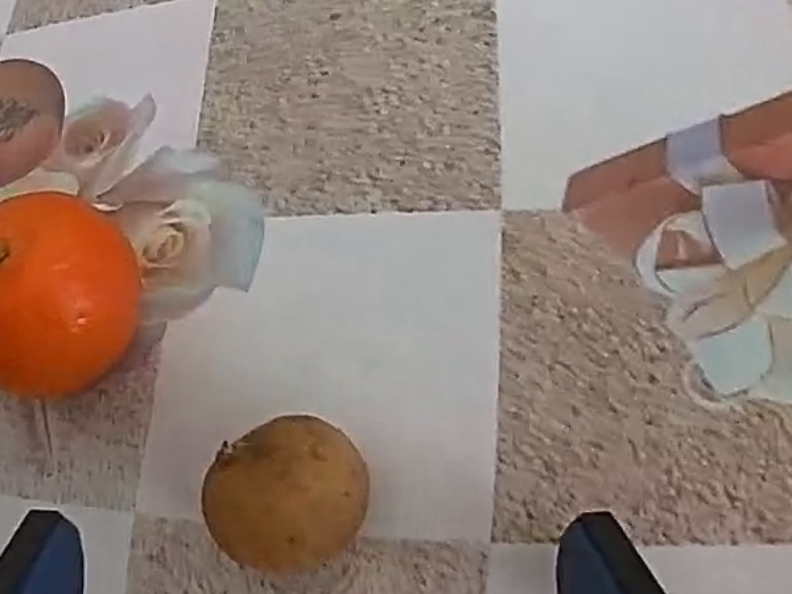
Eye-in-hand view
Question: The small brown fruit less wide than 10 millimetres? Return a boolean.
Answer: False

